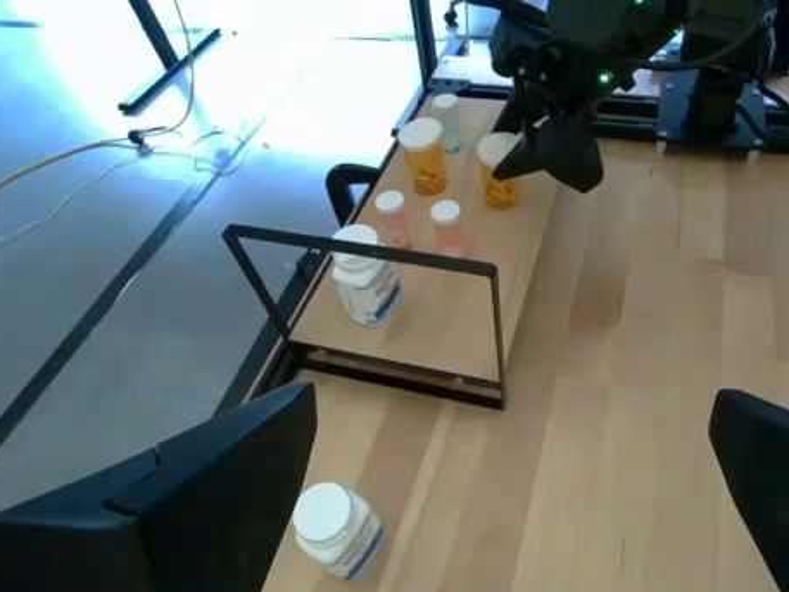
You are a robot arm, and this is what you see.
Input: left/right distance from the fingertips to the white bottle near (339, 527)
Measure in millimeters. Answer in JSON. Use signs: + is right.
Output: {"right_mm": -92}
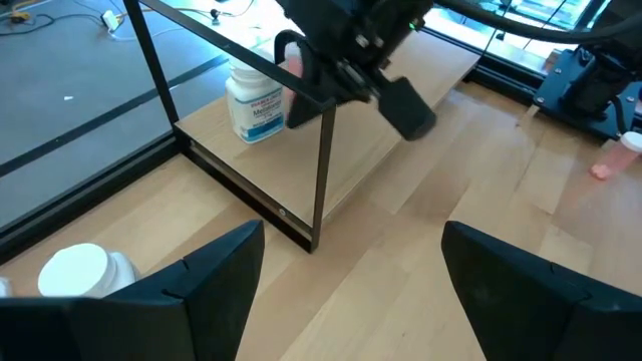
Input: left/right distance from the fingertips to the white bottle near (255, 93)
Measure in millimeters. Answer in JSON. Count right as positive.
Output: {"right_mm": -75}
